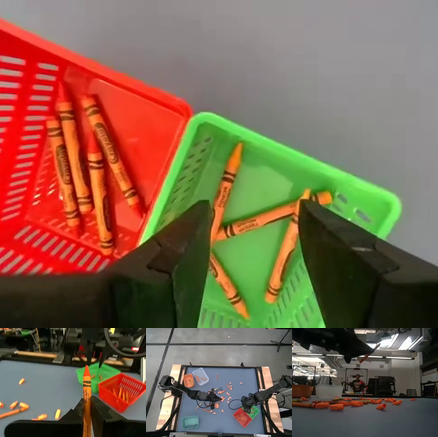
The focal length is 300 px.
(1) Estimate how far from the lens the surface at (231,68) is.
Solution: 19 cm
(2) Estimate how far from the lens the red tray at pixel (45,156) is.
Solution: 22 cm
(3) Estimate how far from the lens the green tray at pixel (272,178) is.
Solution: 20 cm
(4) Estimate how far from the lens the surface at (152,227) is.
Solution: 16 cm
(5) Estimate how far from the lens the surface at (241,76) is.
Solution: 19 cm
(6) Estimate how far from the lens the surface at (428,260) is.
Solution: 20 cm
